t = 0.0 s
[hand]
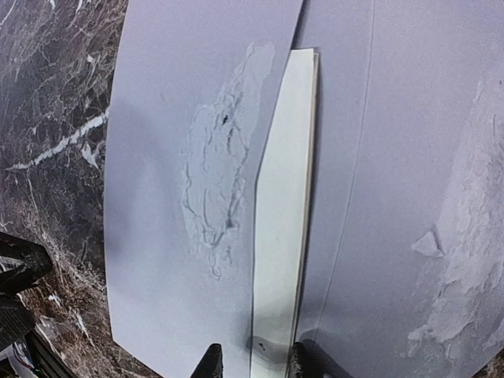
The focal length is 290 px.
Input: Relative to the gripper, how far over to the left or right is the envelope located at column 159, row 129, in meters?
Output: 0.039 m to the left
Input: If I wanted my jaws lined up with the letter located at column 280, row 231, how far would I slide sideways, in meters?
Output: 0.008 m to the right
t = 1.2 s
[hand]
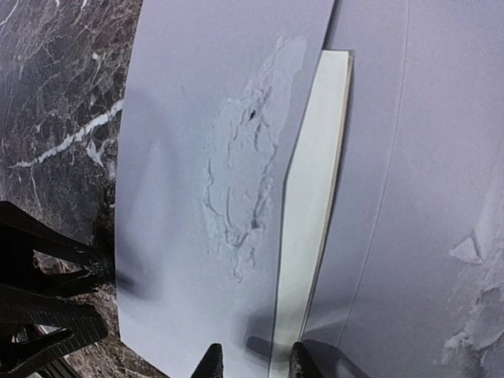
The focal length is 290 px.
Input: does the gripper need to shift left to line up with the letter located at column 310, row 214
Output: No
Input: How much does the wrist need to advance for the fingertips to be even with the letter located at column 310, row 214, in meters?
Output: 0.015 m
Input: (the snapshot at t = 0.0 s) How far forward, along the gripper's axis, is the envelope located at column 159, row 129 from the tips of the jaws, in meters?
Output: 0.051 m
